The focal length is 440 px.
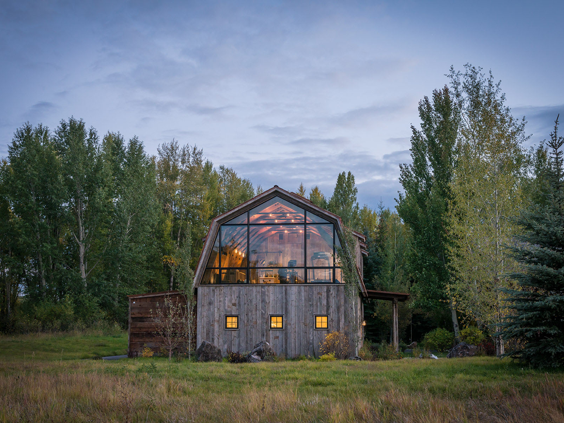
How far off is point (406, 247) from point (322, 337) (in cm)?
1777

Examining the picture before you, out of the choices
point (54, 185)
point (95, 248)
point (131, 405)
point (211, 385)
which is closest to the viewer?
point (131, 405)

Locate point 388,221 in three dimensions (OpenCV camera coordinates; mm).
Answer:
(10847, 986, 44256)

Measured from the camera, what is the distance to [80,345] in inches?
853

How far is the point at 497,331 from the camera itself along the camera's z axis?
1271 centimetres

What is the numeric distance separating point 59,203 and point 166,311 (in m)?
16.2

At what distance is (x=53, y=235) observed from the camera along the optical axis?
34120 mm

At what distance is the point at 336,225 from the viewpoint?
18.4 meters

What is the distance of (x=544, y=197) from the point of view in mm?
24461

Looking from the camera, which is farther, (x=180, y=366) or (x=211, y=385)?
(x=180, y=366)

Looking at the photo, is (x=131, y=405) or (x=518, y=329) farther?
(x=518, y=329)

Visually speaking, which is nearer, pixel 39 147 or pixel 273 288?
pixel 273 288

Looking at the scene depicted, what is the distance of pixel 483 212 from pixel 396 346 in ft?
22.3

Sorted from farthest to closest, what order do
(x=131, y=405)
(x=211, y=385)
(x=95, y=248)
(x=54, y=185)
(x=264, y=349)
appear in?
(x=95, y=248) → (x=54, y=185) → (x=264, y=349) → (x=211, y=385) → (x=131, y=405)

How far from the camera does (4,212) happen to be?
1270 inches

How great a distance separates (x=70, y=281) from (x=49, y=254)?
234cm

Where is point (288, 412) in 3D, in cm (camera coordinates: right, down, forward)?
(10, 332, 719)

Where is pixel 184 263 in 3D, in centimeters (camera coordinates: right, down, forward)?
(-391, 207, 1740)

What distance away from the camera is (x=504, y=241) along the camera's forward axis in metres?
16.4

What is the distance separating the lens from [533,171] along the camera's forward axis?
31084 millimetres

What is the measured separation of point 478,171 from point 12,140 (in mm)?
33436

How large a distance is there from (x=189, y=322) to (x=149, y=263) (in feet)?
66.5

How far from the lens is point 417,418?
21.3 feet
